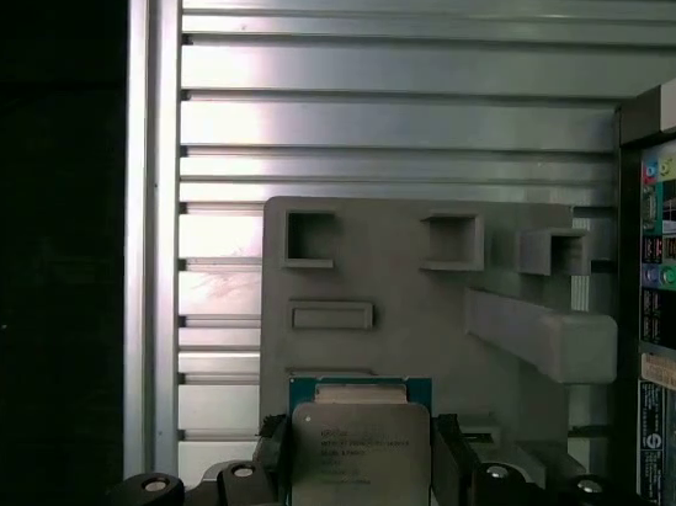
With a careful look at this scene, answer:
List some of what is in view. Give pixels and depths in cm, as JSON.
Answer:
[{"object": "grey moulded fixture block", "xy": [430, 298], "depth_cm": 34.1}, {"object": "cpu", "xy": [358, 451], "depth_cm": 15.1}]

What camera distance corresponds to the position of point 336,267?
1.111ft

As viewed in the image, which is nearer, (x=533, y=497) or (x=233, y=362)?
(x=533, y=497)

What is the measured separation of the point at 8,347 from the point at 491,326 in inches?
49.04

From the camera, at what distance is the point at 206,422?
34.1 centimetres

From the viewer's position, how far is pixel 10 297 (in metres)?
1.15

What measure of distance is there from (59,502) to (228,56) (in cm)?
125.8

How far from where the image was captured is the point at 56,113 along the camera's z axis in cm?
113.9

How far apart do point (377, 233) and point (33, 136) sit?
113.3cm

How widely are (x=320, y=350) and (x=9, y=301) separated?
1129mm

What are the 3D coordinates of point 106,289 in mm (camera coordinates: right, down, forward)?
(-555, 88, 1158)

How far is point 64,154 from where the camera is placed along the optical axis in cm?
114.4

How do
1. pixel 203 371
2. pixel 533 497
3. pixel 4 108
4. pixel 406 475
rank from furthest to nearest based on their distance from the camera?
pixel 4 108, pixel 203 371, pixel 406 475, pixel 533 497

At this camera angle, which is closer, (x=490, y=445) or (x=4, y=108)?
(x=490, y=445)

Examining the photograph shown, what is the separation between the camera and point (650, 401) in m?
0.34

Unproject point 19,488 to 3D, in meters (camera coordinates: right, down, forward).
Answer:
(-0.767, 0.566, 1.159)

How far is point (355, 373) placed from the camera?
333 millimetres

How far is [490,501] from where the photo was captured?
105 millimetres
